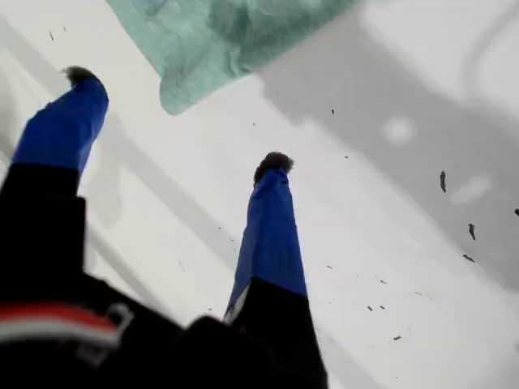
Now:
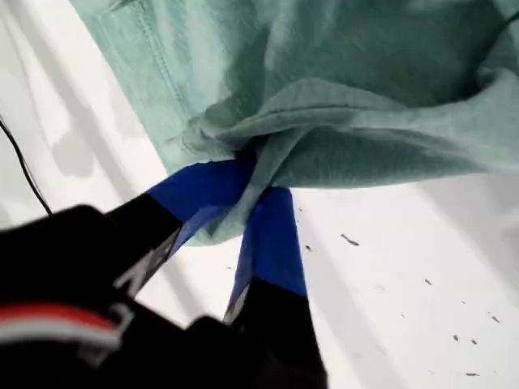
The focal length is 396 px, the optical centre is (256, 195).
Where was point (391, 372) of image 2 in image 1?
[351, 351]
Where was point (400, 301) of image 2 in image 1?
[321, 278]
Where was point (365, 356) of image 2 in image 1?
[326, 343]
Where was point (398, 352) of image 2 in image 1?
[345, 328]
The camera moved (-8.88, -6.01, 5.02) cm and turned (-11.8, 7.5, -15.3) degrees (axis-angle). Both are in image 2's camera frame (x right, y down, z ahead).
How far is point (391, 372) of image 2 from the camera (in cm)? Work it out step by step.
Match in image 1: (351, 351)
Lens distortion: small
Without the rotation = (351, 351) rotated by (11.8, -7.5, 15.3) degrees = (263, 273)
Disparity in x = 263 - 391 = -128 px
Pixels from centre = 263 - 256 = 7 px
Depth = (focal length * move right - pixels from centre * move ahead) / disparity = (396 * (-8.88) - 7 * 5.02) / (-128) = (-3516.48 - 35.14) / (-128) = -3551.62 / (-128) = 27.7 cm
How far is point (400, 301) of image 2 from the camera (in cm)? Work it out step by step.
Match in image 1: (321, 278)
Lens distortion: small
Without the rotation = (321, 278) rotated by (11.8, -7.5, 15.3) degrees = (255, 203)
Disparity in x = 255 - 400 = -145 px
Pixels from centre = 255 - 256 = -1 px
Depth = (focal length * move right - pixels from centre * move ahead) / disparity = (396 * (-8.88) - (-1) * 5.02) / (-145) = (-3516.48 - (-5.02)) / (-145) = -3511.46 / (-145) = 24.2 cm
